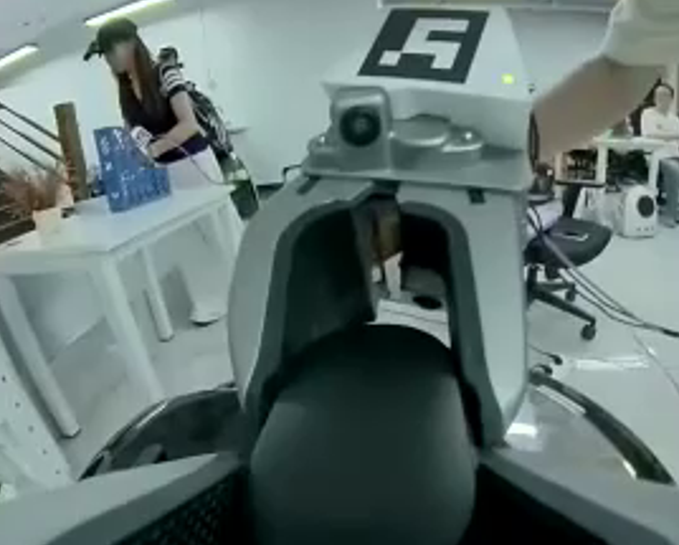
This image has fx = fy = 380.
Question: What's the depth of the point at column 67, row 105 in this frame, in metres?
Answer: about 3.088 metres

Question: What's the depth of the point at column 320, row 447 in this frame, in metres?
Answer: about 0.097 metres

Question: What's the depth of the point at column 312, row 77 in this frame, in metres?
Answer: about 3.837 metres

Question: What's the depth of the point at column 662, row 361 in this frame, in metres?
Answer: about 1.306 metres

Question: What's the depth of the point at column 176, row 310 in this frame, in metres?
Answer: about 2.187 metres

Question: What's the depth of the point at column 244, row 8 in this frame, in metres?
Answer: about 3.607 metres

